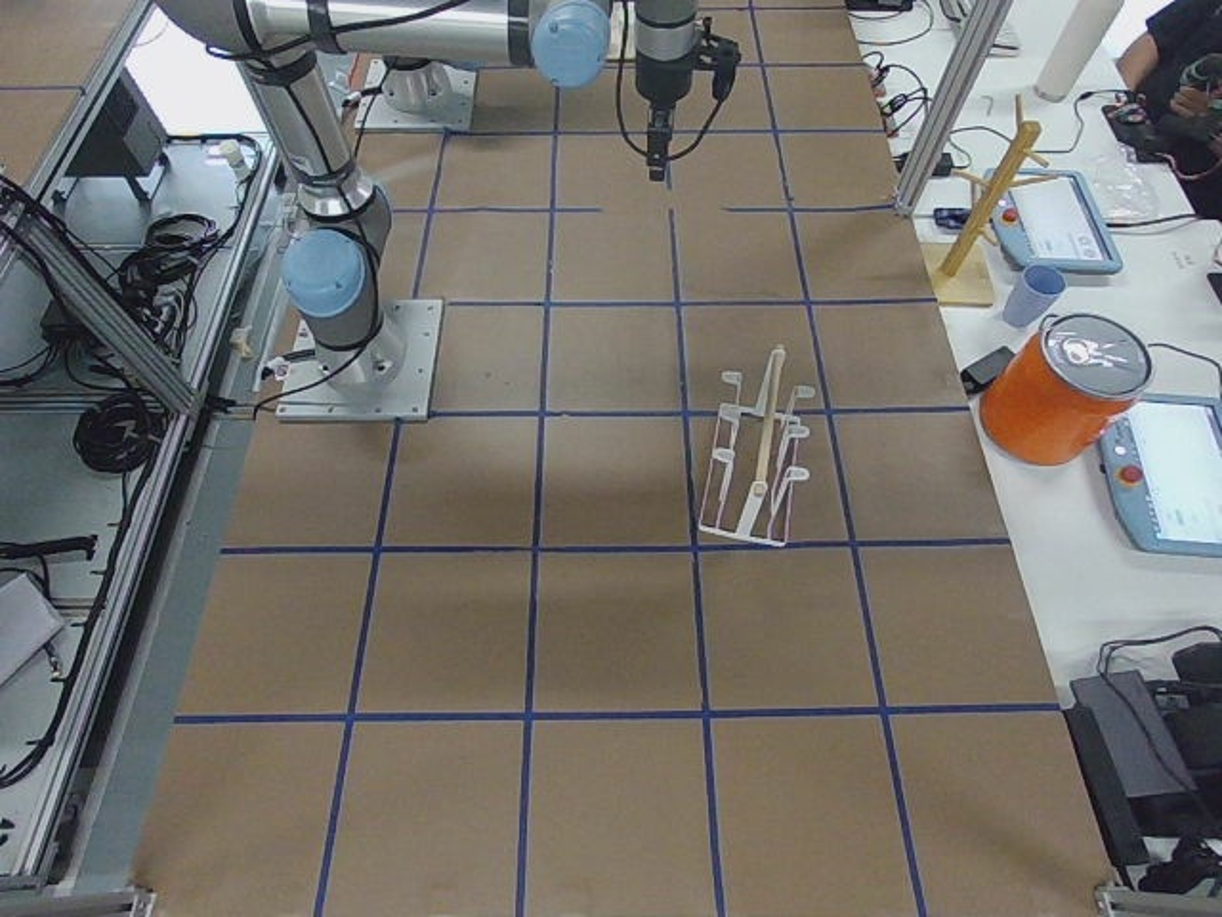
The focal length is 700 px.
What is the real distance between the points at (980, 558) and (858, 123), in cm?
101.9
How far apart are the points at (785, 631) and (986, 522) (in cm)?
36.6
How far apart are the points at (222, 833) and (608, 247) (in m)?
1.113
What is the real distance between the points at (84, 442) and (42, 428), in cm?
18.0
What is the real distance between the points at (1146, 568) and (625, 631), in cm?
84.6
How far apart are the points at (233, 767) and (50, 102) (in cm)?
153.8
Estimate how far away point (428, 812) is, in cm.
88.8
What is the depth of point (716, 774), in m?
0.909
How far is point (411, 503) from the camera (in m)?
1.102
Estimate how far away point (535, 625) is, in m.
1.004
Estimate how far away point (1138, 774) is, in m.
0.896
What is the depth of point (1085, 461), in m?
1.213
